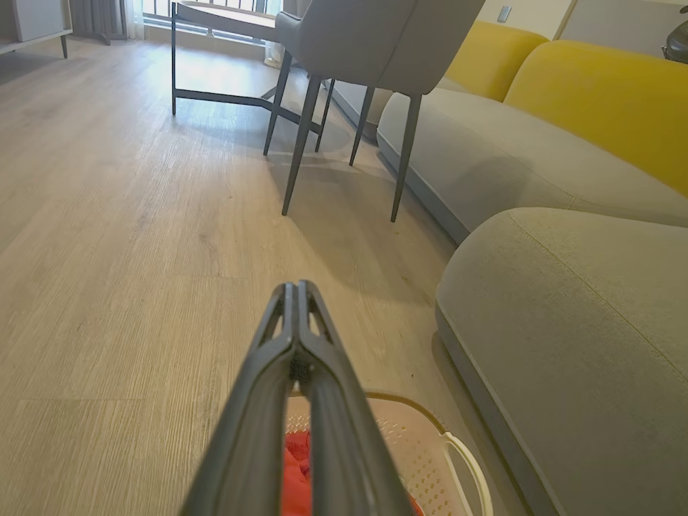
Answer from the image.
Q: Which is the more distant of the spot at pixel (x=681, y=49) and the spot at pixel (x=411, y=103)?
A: The spot at pixel (x=681, y=49).
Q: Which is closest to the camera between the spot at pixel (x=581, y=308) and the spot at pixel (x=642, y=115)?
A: The spot at pixel (x=581, y=308).
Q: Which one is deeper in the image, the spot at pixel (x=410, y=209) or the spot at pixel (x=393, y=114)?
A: The spot at pixel (x=393, y=114).
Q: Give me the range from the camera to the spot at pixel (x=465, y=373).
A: Roughly 67 centimeters.
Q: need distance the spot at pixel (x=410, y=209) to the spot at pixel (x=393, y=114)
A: Roughly 55 centimeters.
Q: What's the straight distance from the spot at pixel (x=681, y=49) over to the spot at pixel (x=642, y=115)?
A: Roughly 39 centimeters.
